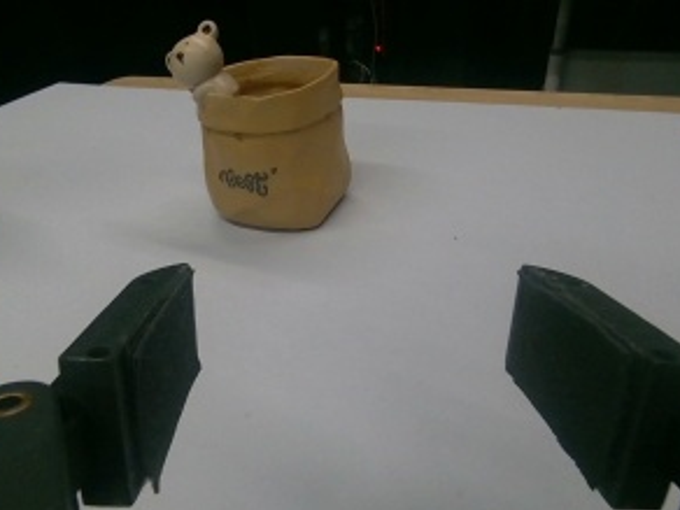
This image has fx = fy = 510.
The width across the pot works out to seventy-seven millimetres.
In this image, the depth of the pot is roughly two hundred fifty-one millimetres.
